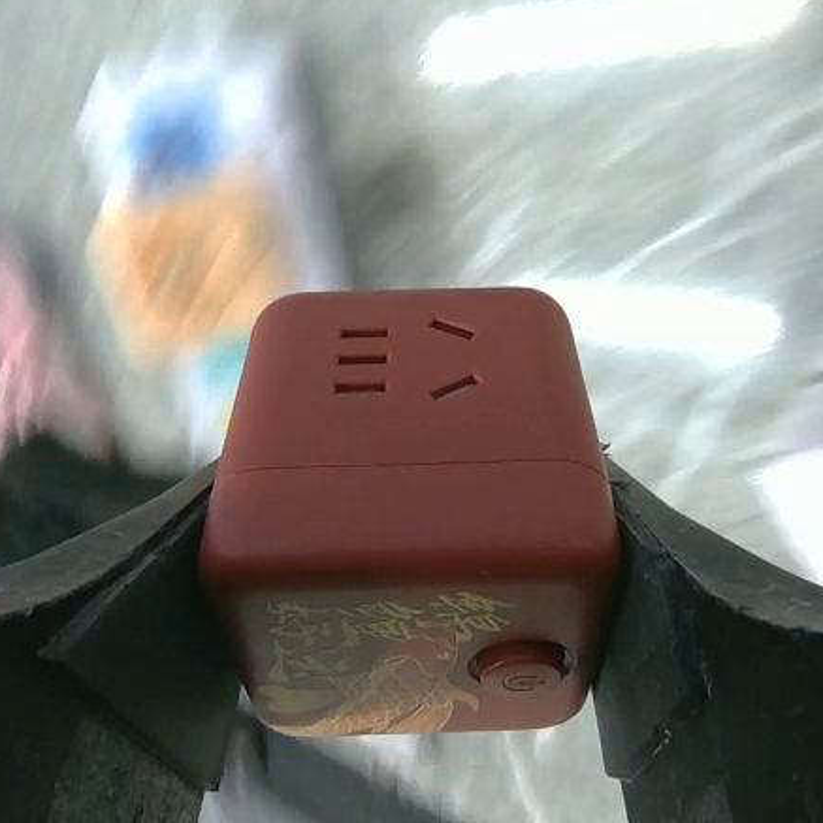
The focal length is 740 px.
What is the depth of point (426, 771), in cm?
47.6
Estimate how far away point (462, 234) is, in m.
0.30
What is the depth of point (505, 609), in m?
0.10
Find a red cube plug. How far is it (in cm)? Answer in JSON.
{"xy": [413, 541], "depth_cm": 9.4}
